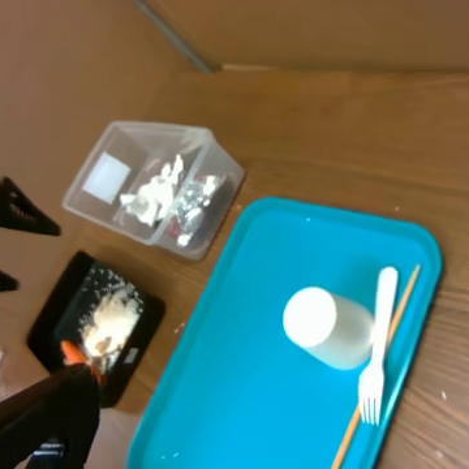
Query: Identify whether the white cup at pixel (323, 325) is left or right of the gripper in the image.
Result: Right.
Query: Robot, how far forward along the tool axis is the white cup at pixel (323, 325) from your fingertips? No need to be exact.
Result: About 24 cm.
Query: In this image, how far are the gripper's fingertips from the fork at pixel (384, 306)? No need to be exact.
Result: About 36 cm.
